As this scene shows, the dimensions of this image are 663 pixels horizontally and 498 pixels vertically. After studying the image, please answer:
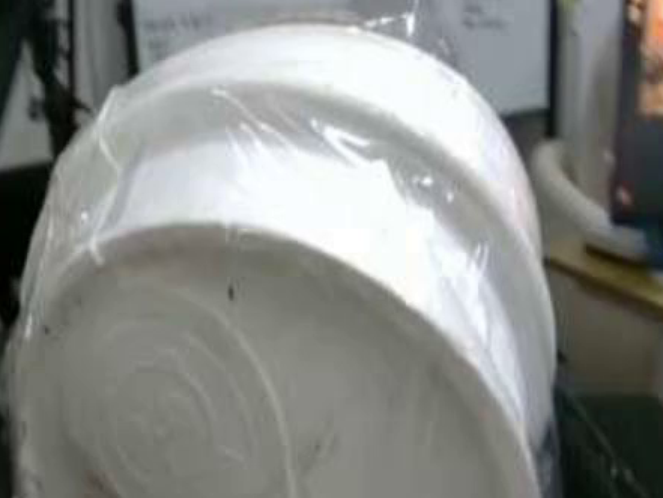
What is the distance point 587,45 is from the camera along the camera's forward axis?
2809 millimetres

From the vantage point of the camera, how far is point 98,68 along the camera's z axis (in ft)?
7.557

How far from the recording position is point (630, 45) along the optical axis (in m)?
1.195

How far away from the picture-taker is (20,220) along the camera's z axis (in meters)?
2.367

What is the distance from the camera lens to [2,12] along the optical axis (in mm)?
1065
